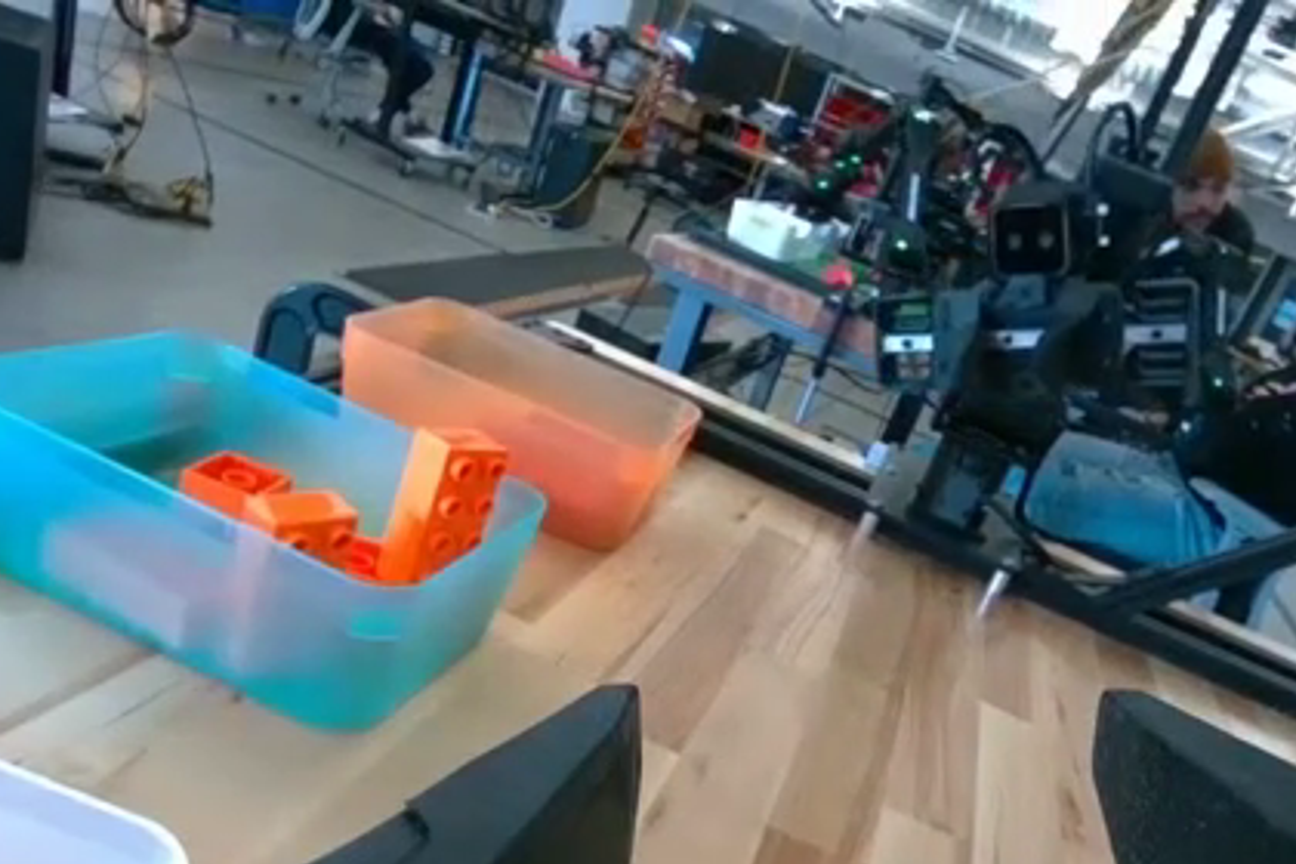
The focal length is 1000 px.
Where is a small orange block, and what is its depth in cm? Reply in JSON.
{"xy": [307, 519], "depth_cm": 34.2}
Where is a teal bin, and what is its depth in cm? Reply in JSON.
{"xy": [87, 538], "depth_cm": 33.6}
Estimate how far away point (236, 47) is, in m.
5.436
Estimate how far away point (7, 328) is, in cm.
250.7
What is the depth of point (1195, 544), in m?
2.221
